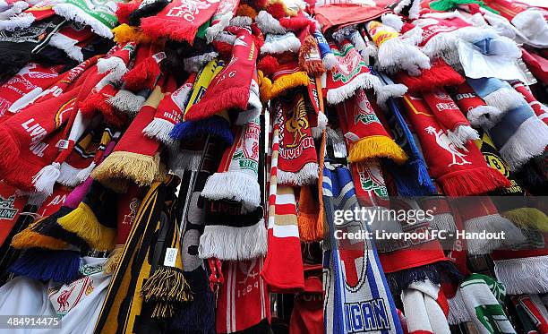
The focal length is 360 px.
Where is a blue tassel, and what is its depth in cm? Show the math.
Location: (48, 265)
Opposite edges: (12, 265), (79, 266)
Span in pixels = √((79 - 12)² + (266 - 265)²) = 67 px
Real span ≈ 16.7 cm
Depth = focal length · real span / span in pixels = 360 · 16.7 / 67 = 89.7 cm
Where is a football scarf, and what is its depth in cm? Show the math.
Location: (282, 230)
Opposite edges: (277, 110), (286, 291)
Span in pixels = √((286 - 277)² + (291 - 110)²) = 181 px
Real span ≈ 44.4 cm
Depth = focal length · real span / span in pixels = 360 · 44.4 / 181 = 88.3 cm
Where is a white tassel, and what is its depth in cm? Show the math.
Location: (233, 242)
Opposite edges: (200, 244), (266, 239)
Span in pixels = √((266 - 200)² + (244 - 239)²) = 66 px
Real span ≈ 16.4 cm
Depth = focal length · real span / span in pixels = 360 · 16.4 / 66 = 89.5 cm
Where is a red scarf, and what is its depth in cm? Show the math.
Location: (450, 157)
Opposite edges: (404, 95), (485, 192)
Span in pixels = √((485 - 404)² + (192 - 95)²) = 126 px
Real span ≈ 35.5 cm
Depth = focal length · real span / span in pixels = 360 · 35.5 / 126 = 101.4 cm
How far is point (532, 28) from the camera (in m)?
1.485
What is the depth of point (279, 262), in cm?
85.4
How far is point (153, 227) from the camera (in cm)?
93.9
